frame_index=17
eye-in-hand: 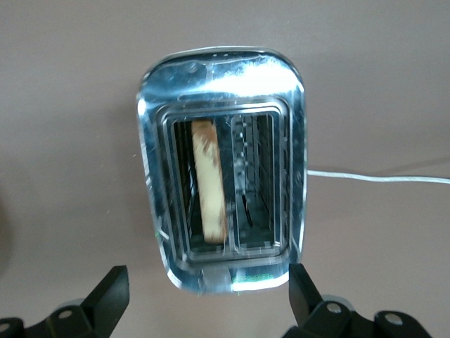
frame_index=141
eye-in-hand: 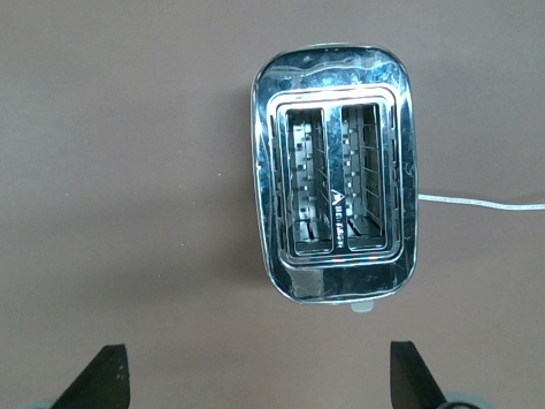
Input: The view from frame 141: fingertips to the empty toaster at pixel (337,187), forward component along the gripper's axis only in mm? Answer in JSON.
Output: {"value_mm": 265}
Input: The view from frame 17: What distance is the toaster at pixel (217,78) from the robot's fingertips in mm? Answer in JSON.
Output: {"value_mm": 151}
